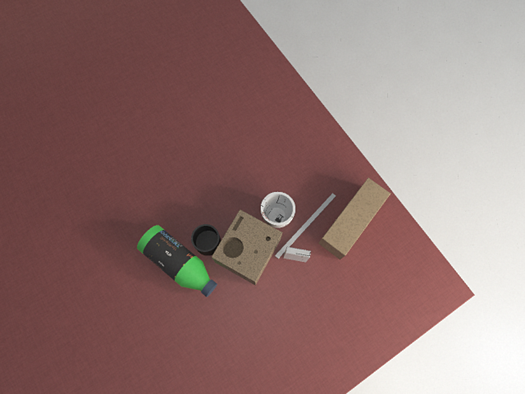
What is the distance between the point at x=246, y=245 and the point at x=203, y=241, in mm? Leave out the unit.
104
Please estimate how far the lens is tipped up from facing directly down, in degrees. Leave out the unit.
18
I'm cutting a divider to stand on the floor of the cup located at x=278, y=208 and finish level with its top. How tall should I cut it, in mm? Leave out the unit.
53
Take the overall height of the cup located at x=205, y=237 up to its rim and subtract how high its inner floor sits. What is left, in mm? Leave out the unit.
40
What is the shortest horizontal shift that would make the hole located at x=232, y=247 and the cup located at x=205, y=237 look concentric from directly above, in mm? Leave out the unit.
56
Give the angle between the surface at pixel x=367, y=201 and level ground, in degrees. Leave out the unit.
0
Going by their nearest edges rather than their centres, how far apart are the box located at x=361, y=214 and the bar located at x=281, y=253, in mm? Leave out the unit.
29
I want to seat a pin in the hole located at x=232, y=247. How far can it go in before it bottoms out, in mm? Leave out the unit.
26
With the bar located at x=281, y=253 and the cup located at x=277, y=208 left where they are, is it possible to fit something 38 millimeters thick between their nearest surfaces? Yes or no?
no
